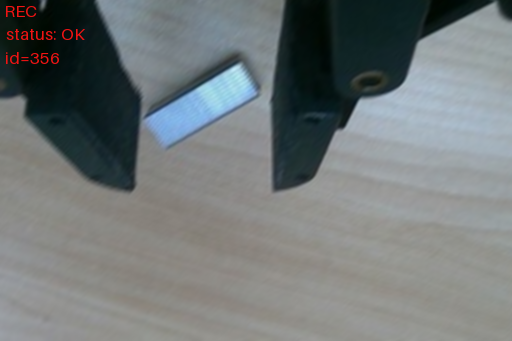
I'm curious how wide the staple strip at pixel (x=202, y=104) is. 1.2 centimeters
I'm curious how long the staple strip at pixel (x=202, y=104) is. 3.5 centimeters
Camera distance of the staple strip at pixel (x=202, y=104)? 13.4 centimeters
